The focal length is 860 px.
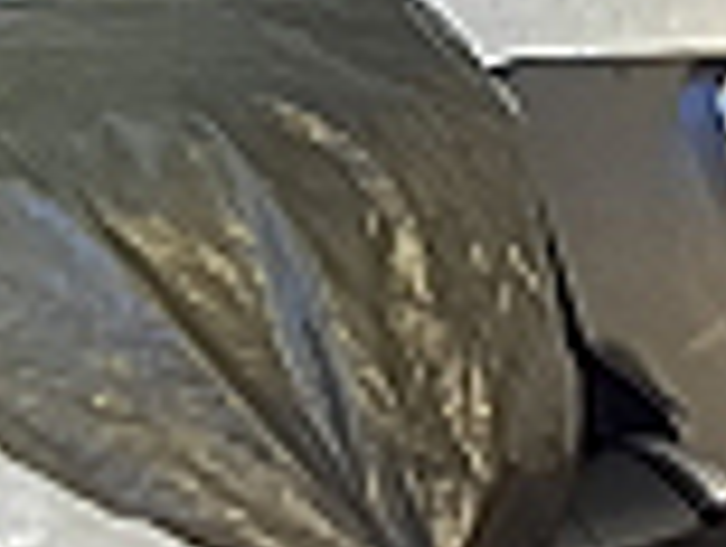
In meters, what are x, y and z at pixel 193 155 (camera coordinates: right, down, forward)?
(-0.032, -0.022, 0.159)

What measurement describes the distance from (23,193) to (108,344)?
3.6cm

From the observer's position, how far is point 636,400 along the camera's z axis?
517 millimetres

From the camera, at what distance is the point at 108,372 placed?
13.9 cm

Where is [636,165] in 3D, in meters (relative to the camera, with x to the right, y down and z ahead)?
(0.176, -0.071, 0.591)

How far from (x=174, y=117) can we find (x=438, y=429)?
0.077 m

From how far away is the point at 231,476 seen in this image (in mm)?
134

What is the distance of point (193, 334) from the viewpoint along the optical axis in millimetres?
143

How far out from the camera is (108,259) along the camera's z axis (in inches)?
5.74

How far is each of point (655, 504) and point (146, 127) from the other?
0.344 metres

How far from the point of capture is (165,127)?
0.533ft

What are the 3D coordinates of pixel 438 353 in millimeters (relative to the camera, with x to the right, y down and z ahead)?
(13, 14, 156)

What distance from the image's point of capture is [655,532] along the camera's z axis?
1.342 ft

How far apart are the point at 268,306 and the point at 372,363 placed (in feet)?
0.067

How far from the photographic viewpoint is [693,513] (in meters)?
0.416

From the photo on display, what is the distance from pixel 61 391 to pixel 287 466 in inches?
1.58

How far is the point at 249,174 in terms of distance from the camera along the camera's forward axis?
6.28 inches
